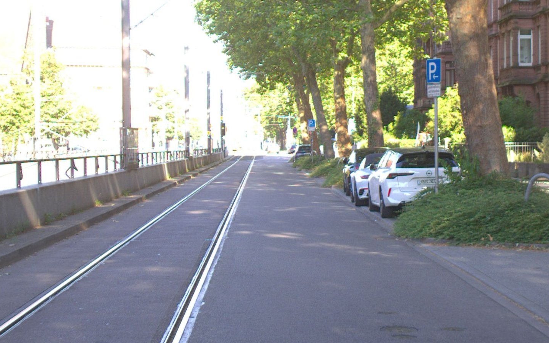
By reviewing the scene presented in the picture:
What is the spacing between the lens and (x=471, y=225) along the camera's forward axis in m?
19.7

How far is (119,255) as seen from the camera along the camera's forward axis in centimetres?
1755

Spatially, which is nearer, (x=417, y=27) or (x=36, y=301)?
(x=36, y=301)

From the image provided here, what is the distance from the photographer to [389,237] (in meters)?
21.1

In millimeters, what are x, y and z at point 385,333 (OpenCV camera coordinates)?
(885, 1277, 10441)

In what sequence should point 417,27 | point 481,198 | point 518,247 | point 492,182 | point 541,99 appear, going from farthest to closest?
point 541,99
point 417,27
point 492,182
point 481,198
point 518,247

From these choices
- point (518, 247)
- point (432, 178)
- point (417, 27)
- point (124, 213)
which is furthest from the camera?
point (417, 27)

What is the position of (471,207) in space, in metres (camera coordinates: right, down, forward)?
(2.95, 0.54, 19.68)

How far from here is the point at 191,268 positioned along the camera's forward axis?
1561cm

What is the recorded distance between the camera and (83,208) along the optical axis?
1012 inches

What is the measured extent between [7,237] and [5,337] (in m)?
8.27

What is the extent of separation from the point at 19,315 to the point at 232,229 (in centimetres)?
1154

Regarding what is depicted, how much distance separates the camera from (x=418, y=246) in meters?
19.5

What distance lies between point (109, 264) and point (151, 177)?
77.9 feet

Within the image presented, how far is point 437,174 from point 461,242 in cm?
661

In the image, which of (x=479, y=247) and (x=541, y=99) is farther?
(x=541, y=99)

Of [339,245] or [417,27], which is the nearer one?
[339,245]

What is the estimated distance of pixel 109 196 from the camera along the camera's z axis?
2979cm

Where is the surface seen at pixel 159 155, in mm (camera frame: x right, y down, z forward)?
(-3930, -537, 44928)

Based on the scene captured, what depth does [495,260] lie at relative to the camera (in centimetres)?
1687

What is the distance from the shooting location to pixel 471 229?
1949cm

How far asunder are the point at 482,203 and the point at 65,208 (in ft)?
25.1

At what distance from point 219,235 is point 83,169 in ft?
21.9
